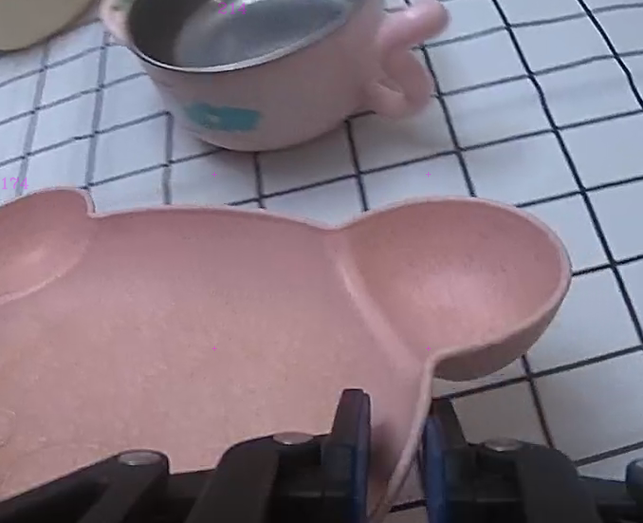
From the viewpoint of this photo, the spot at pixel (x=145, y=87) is 15.7 in away.
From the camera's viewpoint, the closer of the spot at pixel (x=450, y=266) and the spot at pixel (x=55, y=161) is the spot at pixel (x=450, y=266).
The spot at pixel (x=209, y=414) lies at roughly 7.5 in from the camera.
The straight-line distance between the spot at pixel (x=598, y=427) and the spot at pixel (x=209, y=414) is 5.6 in.
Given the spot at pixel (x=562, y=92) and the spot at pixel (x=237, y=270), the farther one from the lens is the spot at pixel (x=562, y=92).
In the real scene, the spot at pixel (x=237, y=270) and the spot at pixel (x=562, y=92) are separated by 8.0 in, point to point.
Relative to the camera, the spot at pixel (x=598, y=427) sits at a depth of 9.5 in.
